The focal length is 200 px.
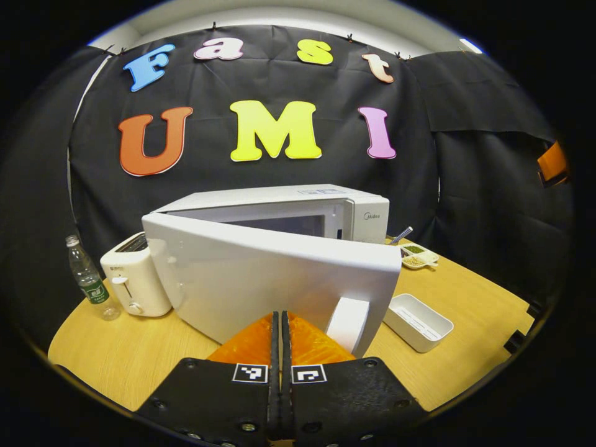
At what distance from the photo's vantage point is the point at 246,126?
621 mm

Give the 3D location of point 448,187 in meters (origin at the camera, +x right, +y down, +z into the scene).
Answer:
(0.794, -0.218, 0.808)

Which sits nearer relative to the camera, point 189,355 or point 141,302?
point 189,355

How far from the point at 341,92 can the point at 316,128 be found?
253 millimetres

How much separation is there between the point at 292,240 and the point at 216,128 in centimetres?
65.7

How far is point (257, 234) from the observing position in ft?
0.507

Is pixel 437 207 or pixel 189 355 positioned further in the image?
pixel 437 207

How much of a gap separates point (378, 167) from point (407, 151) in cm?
22.7

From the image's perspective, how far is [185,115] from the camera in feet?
1.734

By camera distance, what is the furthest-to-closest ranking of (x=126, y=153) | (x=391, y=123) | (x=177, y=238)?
(x=391, y=123) > (x=126, y=153) > (x=177, y=238)

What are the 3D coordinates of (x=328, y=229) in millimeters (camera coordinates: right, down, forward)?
(50, 11, 323)

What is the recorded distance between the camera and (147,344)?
0.675 feet

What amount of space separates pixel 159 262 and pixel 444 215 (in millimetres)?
1151

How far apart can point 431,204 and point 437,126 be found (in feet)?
1.629

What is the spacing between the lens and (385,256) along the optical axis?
116 millimetres

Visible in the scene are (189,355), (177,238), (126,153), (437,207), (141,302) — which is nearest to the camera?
(177,238)

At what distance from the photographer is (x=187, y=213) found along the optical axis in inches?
10.18

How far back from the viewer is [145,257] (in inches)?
10.70

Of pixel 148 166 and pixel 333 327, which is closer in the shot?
pixel 333 327

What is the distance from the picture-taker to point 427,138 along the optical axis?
78.9 cm

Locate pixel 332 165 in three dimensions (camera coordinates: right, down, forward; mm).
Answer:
(135, -254, 729)

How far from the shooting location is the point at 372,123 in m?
0.715

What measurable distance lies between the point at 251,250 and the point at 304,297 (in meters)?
0.055
